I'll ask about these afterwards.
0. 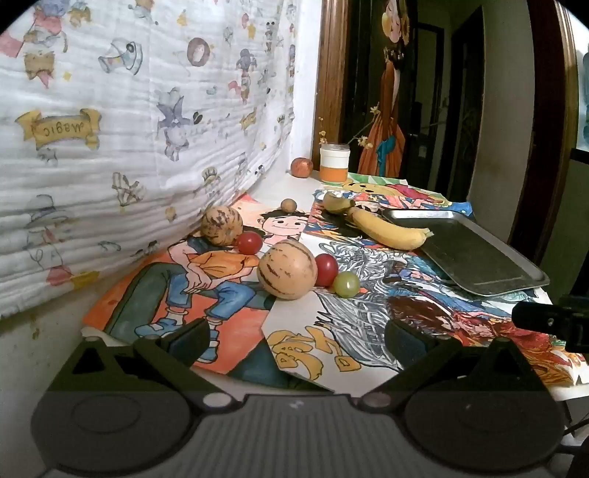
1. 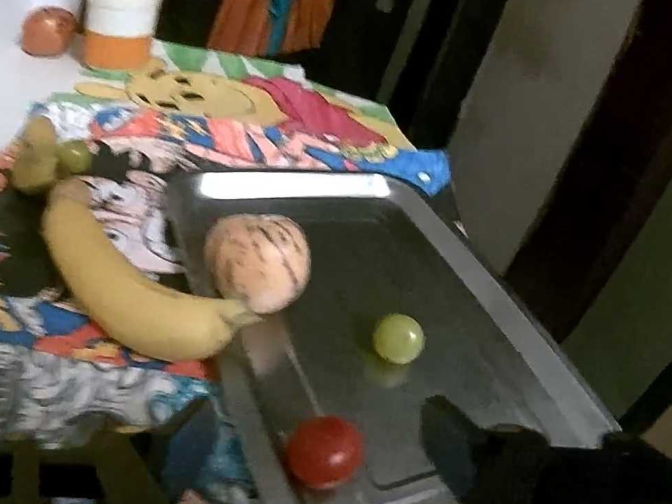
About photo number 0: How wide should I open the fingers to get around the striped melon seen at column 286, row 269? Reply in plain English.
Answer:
Around 5.1 cm across.
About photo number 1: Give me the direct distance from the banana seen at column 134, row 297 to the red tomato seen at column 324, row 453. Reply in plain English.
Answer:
~10.4 cm
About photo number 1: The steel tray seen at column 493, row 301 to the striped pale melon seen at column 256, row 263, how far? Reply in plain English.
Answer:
17.0 cm or so.
